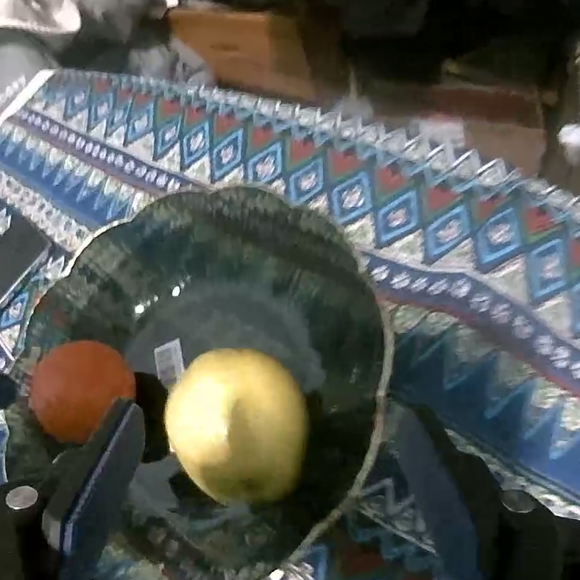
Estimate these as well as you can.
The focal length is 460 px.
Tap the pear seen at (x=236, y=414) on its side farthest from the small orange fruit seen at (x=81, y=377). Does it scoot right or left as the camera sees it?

Left.

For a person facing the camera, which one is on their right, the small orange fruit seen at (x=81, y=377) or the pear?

The small orange fruit.

